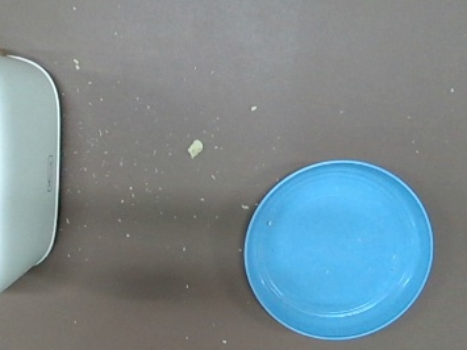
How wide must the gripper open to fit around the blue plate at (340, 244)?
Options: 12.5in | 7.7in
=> 7.7in
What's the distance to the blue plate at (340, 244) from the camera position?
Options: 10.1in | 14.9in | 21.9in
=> 21.9in
